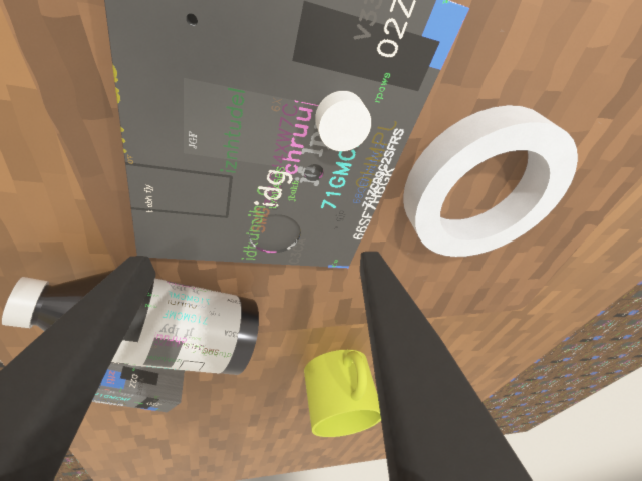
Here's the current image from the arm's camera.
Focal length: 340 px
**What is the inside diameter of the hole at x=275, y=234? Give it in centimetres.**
3.7

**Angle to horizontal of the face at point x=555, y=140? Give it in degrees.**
0

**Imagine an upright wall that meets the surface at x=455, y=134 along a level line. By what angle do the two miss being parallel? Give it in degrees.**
0

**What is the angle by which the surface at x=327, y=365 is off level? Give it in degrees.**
89

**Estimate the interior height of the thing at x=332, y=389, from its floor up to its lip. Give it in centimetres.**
6.1

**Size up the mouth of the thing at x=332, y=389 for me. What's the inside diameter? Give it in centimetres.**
7.5

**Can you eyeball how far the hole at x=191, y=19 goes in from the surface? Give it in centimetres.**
0.6

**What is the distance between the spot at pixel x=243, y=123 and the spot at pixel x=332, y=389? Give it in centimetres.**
29.3

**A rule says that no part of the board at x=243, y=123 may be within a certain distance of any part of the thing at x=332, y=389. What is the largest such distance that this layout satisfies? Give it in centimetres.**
12.2

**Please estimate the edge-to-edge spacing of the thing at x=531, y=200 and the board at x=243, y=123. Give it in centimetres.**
1.8

